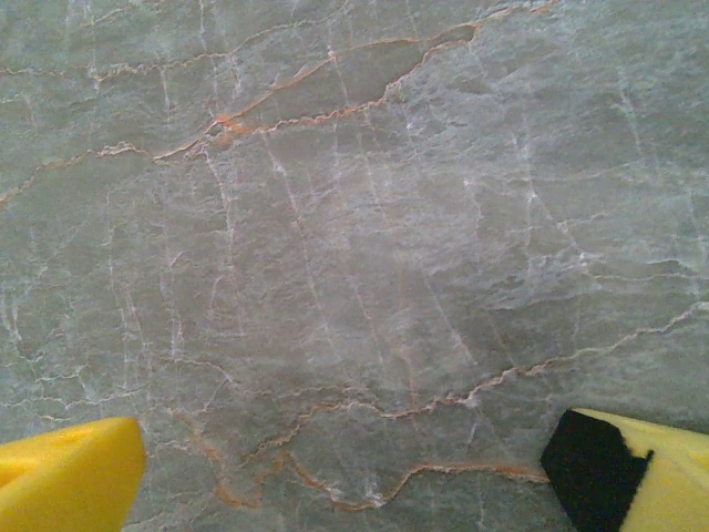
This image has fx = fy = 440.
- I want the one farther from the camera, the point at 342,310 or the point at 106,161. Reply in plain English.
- Between the point at 342,310 and the point at 106,161, the one lying at greater depth is the point at 106,161.
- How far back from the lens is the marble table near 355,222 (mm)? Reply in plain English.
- The camera sees the marble table near 355,222 at a depth of 110 mm.
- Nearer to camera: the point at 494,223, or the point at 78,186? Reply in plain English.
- Between the point at 494,223 and the point at 78,186, the one that comes first in depth is the point at 494,223.
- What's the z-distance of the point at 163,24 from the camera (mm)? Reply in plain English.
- Looking through the camera, the point at 163,24 is about 138 mm away.
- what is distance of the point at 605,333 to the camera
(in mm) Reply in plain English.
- From the lens, the point at 605,333 is about 90 mm away.
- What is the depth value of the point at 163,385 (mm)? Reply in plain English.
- The range from the camera to the point at 163,385 is 124 mm.
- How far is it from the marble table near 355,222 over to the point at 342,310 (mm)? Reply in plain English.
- As the crow flies, the marble table near 355,222 to the point at 342,310 is 22 mm.
